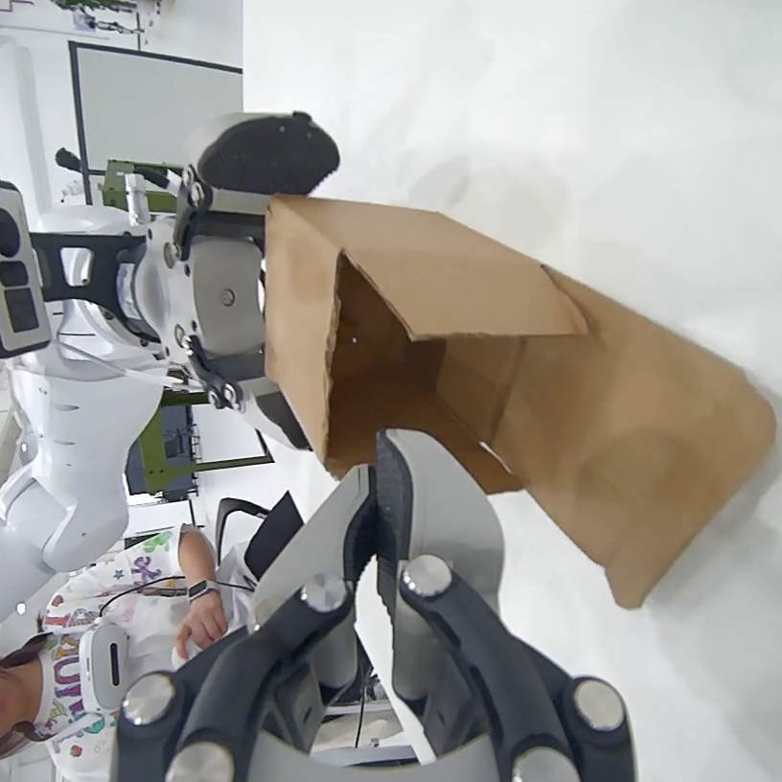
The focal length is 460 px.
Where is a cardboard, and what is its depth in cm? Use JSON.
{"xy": [468, 379], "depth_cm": 20.4}
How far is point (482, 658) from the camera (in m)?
0.068
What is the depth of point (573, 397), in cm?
15.6
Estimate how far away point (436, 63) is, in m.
0.201
